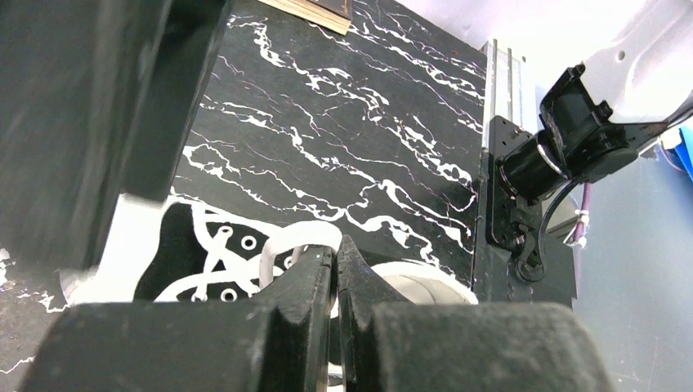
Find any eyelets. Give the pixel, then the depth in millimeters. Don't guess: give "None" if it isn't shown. [250, 242], 210 millimetres
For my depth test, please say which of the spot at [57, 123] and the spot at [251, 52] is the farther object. The spot at [251, 52].
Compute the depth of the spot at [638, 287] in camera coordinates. 415 millimetres.
